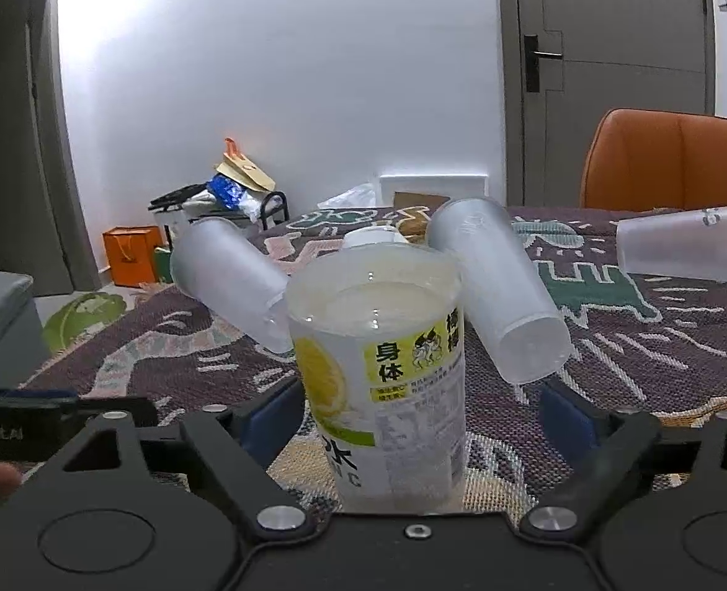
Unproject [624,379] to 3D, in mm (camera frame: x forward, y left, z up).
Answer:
(272, -173, -59)

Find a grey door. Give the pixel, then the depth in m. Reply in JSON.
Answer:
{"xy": [610, 20], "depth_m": 1.331}

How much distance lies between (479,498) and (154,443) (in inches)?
6.91

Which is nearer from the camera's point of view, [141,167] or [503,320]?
[503,320]

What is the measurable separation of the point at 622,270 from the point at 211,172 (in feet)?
6.949

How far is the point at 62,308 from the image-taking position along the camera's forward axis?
7.514 ft

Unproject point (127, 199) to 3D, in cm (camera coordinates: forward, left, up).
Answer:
(242.6, 139.4, 53.9)

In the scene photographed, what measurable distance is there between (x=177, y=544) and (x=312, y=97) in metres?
2.014

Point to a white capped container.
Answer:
(374, 237)

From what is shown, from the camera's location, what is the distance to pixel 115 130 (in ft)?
7.413

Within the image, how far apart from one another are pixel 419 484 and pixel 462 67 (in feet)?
5.784

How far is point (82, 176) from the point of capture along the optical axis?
2340 mm

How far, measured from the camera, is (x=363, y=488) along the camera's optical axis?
0.171m

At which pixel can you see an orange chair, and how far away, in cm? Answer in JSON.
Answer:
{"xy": [684, 162], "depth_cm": 73.7}

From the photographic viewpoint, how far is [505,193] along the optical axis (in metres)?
1.765

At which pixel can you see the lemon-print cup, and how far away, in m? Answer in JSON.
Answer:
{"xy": [386, 361], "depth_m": 0.136}

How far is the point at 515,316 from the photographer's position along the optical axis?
0.902 feet

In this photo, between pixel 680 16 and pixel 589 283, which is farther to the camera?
pixel 680 16

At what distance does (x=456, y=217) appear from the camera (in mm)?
392

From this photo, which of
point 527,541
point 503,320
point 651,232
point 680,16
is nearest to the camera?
point 527,541

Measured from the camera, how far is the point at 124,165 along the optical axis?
91.98 inches
